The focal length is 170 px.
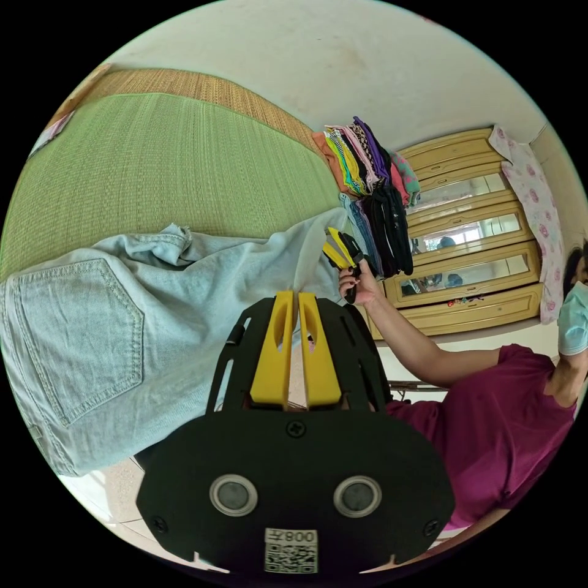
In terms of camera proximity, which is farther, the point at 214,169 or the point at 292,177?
the point at 292,177

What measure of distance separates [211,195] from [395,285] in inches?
93.60

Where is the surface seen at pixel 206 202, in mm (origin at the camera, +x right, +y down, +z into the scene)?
(-240, -259, 385)

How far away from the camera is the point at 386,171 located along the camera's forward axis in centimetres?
87.6

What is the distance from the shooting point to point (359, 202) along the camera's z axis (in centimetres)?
95.5

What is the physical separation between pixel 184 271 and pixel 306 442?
1.063ft

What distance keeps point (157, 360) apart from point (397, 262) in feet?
4.001

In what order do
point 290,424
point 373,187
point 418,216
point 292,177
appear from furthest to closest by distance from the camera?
point 418,216 → point 373,187 → point 292,177 → point 290,424

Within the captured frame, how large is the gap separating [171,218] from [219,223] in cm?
13.1

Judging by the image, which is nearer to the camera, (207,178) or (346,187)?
(207,178)

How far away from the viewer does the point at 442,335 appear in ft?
6.275

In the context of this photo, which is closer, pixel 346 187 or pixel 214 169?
pixel 214 169

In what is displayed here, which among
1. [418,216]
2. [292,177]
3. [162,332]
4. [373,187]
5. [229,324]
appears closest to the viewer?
[162,332]

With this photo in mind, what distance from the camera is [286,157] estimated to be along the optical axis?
2.194 ft

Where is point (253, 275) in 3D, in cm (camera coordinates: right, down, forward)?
(-10.8, -5.8, 42.6)

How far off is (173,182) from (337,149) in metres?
1.147

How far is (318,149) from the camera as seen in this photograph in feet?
3.127

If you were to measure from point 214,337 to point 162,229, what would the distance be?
10.72 inches

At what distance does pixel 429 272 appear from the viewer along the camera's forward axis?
5.976ft

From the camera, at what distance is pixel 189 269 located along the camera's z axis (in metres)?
0.285

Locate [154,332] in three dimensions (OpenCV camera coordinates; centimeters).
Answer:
(-25.0, 5.9, 23.9)

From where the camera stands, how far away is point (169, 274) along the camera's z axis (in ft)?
0.818

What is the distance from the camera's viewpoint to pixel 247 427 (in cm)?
4.7
